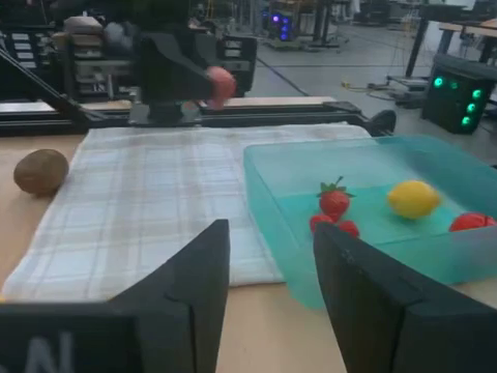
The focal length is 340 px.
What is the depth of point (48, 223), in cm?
35.6
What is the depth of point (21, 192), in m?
0.413
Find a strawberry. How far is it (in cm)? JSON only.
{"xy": [335, 198], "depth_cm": 37.0}
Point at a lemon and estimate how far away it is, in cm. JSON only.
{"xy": [413, 200], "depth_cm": 36.4}
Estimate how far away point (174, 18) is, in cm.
30.8
